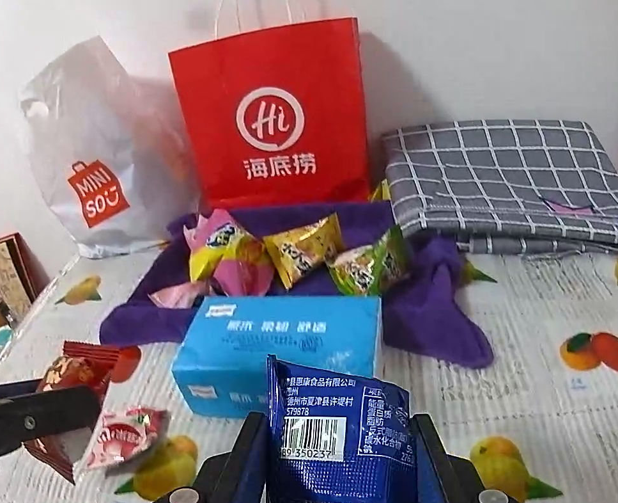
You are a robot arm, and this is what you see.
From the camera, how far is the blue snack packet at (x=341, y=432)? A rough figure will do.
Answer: 0.09 m.
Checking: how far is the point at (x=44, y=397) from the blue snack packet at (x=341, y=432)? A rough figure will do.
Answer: 0.12 m.
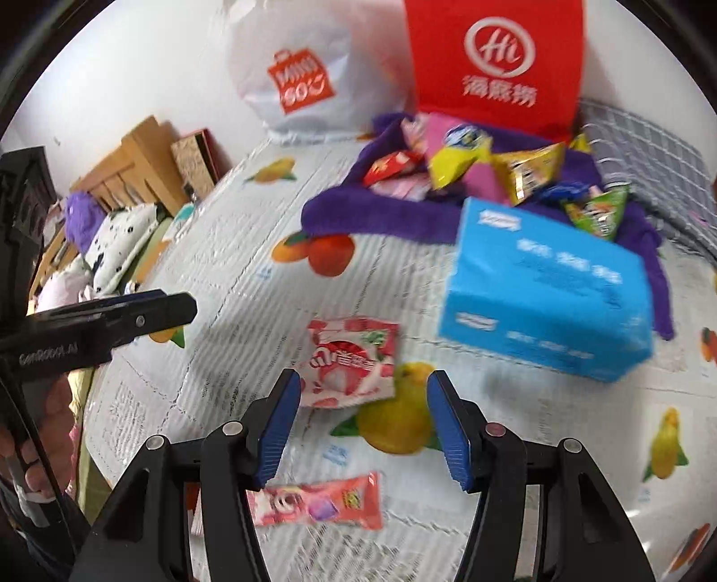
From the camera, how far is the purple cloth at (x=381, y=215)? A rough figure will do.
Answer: 0.23 m.
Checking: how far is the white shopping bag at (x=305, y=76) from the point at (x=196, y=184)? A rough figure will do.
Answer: 0.56 m.
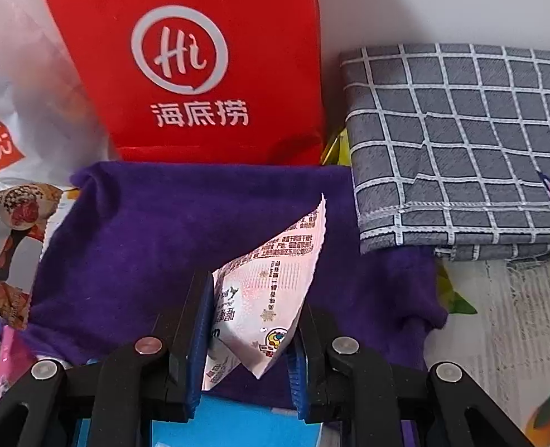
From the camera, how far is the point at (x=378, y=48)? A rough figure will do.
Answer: 0.33 m.
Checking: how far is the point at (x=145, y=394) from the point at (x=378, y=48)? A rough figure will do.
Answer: 0.38 m.
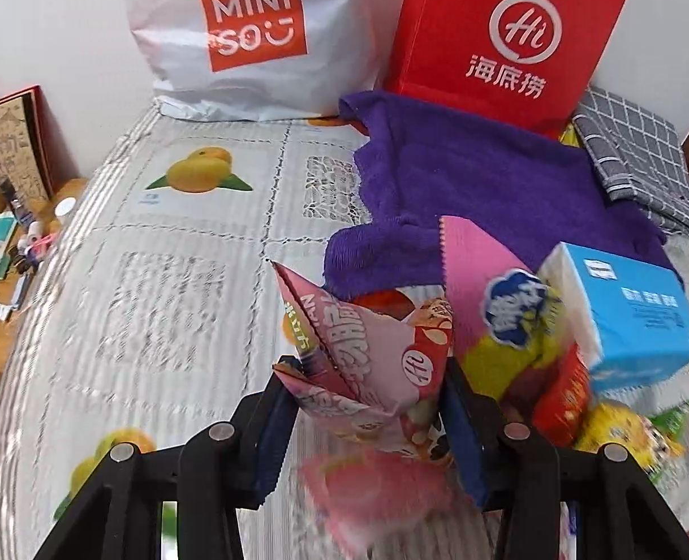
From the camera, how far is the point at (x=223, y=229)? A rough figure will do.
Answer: 0.23 m.
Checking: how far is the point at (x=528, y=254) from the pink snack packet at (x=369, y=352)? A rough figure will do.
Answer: 0.22 m.
